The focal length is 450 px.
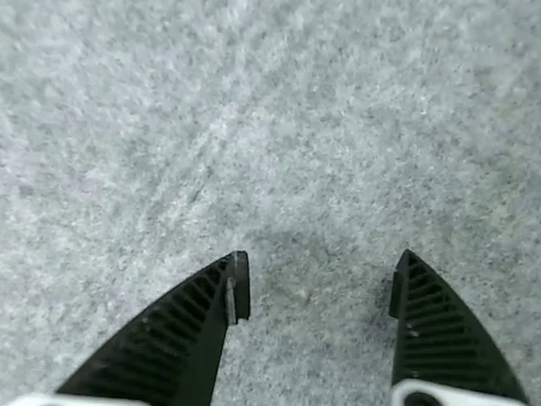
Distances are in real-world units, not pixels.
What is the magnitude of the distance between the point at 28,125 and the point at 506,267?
151mm

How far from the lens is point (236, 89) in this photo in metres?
0.130

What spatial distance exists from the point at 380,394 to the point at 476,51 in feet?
0.363

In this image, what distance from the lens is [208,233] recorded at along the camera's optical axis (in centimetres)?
13.8

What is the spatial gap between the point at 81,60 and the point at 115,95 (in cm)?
1.3

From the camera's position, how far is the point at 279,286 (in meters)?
0.142

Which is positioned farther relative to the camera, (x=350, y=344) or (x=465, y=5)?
(x=350, y=344)

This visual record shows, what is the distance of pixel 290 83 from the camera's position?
13.0 centimetres

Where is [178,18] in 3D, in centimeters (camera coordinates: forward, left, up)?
(12.6, 2.6, 5.2)

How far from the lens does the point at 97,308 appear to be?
14.3 centimetres

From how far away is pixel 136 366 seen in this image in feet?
0.285

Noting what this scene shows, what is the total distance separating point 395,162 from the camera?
13.6 cm

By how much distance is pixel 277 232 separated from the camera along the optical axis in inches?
5.47

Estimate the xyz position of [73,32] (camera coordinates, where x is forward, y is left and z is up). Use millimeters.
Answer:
(126, 55, 48)

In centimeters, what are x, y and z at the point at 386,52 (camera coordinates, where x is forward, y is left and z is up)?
(12.9, -3.3, 4.3)

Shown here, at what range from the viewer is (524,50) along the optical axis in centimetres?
13.1

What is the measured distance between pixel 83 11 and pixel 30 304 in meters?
0.090

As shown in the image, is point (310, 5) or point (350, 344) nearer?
point (310, 5)

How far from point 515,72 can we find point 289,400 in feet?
0.401

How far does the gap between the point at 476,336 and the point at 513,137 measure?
71mm
